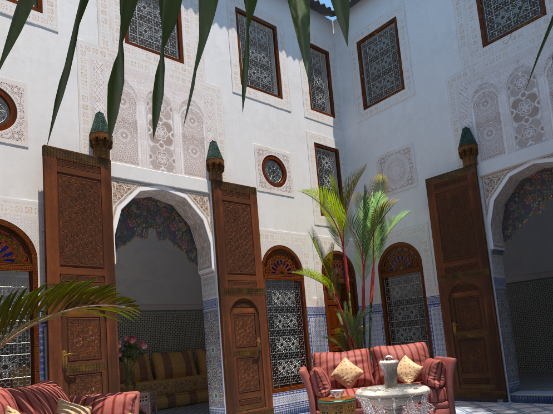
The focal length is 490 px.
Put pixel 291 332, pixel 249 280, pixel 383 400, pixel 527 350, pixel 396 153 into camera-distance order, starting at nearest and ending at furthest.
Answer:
pixel 383 400 → pixel 249 280 → pixel 396 153 → pixel 527 350 → pixel 291 332

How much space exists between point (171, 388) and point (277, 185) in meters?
2.89

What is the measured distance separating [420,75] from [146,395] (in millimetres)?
4853

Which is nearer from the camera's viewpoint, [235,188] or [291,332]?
[235,188]

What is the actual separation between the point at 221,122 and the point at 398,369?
3.18 metres

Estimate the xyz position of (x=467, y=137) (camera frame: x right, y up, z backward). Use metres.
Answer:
(2.06, 0.74, -5.45)

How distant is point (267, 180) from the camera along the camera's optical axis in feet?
18.9

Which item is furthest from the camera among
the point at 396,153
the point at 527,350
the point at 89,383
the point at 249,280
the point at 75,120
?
the point at 527,350

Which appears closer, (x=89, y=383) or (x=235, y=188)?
(x=89, y=383)

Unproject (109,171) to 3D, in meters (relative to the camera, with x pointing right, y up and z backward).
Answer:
(-1.48, 0.30, -4.40)

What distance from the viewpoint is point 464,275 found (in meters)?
5.21

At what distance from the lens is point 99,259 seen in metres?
4.10

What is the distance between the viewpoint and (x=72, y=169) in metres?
4.16

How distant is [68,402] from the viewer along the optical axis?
9.34ft

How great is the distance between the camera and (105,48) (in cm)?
482

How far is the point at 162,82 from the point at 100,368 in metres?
3.29

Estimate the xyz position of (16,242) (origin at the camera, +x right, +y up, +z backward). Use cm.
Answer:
(-203, -28, -380)

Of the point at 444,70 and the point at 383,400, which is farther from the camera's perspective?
the point at 444,70

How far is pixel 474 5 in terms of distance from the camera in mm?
5755

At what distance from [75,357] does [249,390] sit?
1793mm

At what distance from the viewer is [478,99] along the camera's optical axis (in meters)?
5.53

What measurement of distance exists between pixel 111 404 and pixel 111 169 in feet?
7.39

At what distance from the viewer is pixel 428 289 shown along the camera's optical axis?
561 cm
